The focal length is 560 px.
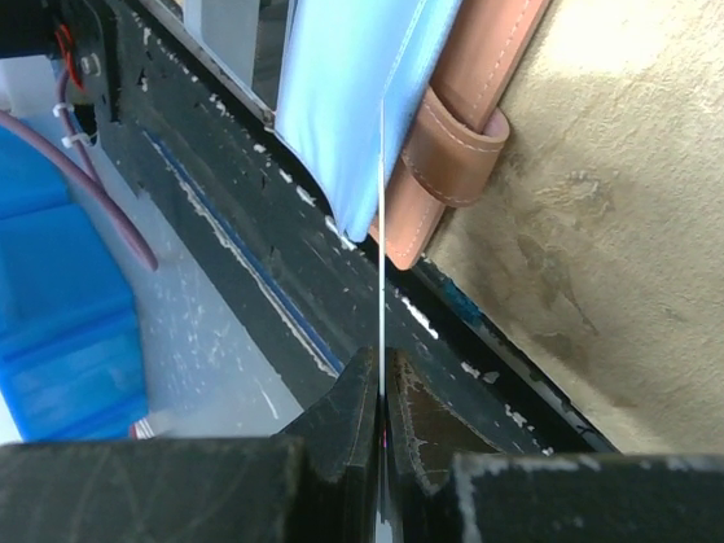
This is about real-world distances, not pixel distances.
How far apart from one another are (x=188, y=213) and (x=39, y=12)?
6.77 inches

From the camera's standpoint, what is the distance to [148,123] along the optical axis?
0.325 m

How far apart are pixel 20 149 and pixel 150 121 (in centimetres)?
33.5

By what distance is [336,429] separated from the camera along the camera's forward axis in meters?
0.086

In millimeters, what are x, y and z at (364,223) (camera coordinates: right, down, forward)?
(1, -14, 169)

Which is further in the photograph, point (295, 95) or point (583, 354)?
point (295, 95)

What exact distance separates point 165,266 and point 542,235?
304 millimetres

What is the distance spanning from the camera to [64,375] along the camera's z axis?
483 mm

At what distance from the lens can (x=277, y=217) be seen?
241 millimetres

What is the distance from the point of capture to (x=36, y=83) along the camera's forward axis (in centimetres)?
50.7

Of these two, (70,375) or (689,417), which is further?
(70,375)

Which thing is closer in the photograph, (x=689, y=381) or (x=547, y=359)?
(x=689, y=381)

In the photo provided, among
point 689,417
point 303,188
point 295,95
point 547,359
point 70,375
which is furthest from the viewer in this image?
point 70,375

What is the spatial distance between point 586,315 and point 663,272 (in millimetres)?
24

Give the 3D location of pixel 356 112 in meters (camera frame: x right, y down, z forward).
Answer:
(-0.001, -0.045, 0.158)

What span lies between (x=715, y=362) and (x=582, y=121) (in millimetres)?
58

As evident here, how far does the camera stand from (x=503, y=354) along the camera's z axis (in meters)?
0.166

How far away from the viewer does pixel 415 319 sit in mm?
188

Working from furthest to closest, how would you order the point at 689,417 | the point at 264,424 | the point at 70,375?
the point at 70,375 → the point at 264,424 → the point at 689,417

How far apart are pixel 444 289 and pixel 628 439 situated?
0.221 feet

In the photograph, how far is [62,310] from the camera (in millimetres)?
459

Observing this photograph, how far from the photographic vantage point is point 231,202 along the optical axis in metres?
0.274

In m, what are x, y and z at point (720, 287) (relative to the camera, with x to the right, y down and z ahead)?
(0.071, 0.003, 0.107)
